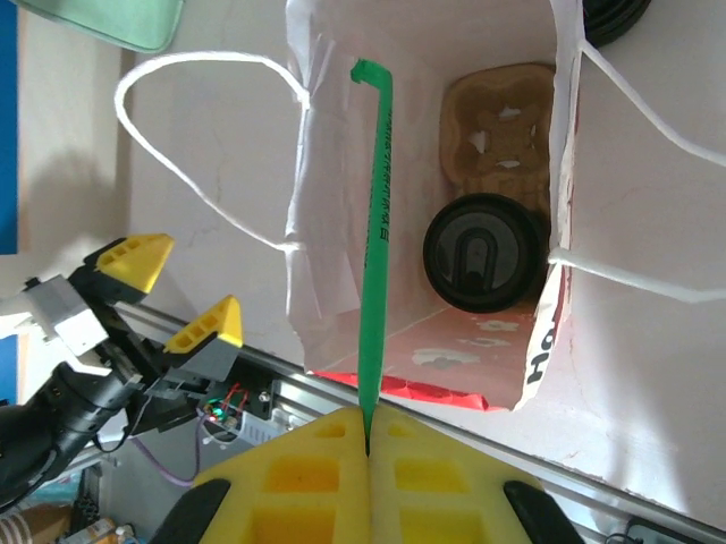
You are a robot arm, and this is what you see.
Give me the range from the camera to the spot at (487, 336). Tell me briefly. From the lens, the spot at (487, 336) is about 31.7cm away.
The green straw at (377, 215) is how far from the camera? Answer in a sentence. The estimated depth of the green straw at (377, 215) from the camera is 11.5cm.
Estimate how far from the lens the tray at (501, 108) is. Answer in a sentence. From the viewpoint of this photo, the tray at (501, 108) is 41.1cm away.
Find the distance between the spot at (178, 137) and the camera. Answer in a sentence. The distance from the camera to the spot at (178, 137) comes out to 65.2cm.
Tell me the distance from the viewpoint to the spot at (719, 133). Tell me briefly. From the lens, the spot at (719, 133) is about 34.4cm away.
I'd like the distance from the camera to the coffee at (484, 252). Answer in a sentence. In camera coordinates, the coffee at (484, 252) has a depth of 32.0cm.
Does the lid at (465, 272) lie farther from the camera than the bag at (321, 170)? Yes.
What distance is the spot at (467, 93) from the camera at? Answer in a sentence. The range from the camera to the spot at (467, 93) is 39.8cm.
